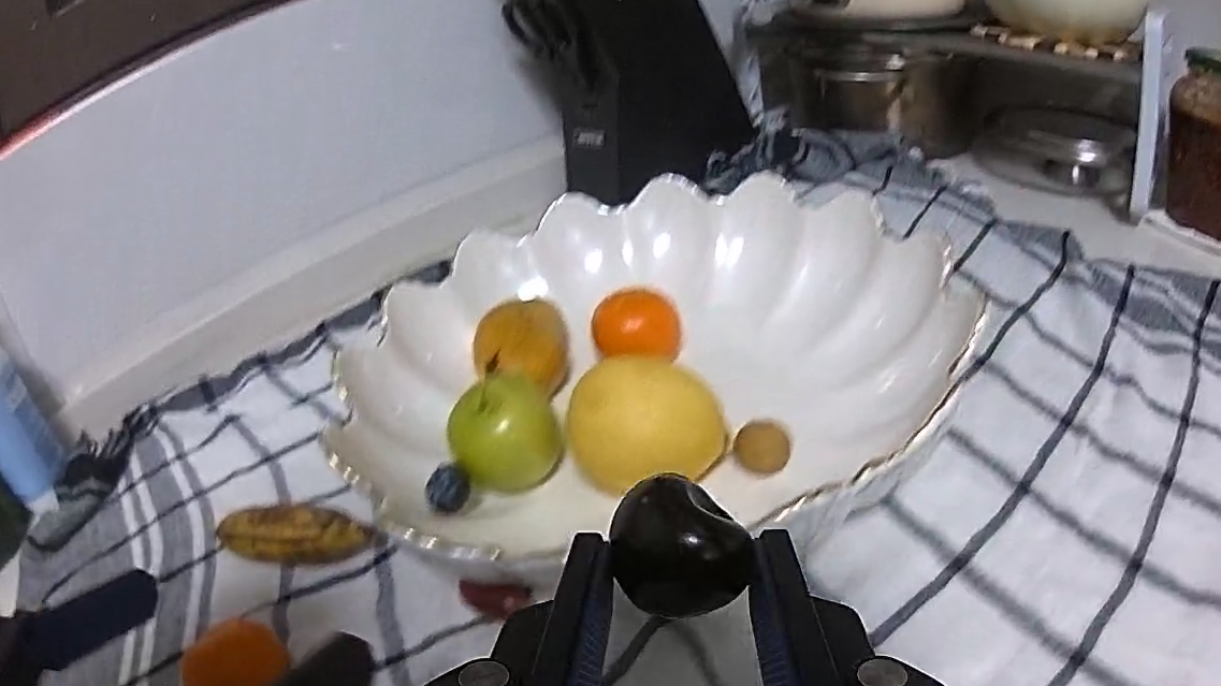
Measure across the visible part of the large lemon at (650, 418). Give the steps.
Physical size ~ 5.9 cm
Edges: (567, 435), (719, 405)
Apparent size = sqrt((719 - 567)**2 + (435 - 405)**2) = 155 px
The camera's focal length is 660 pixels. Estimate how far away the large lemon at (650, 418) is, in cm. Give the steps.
Distance from the camera = focal length * physical size / apparent size = 660 * 5.9 / 155 = 25.1 cm
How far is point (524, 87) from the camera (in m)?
0.543
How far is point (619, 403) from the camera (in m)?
0.246
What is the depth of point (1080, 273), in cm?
34.3
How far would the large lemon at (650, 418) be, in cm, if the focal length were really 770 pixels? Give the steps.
Distance from the camera = focal length * physical size / apparent size = 770 * 5.9 / 155 = 29.3 cm
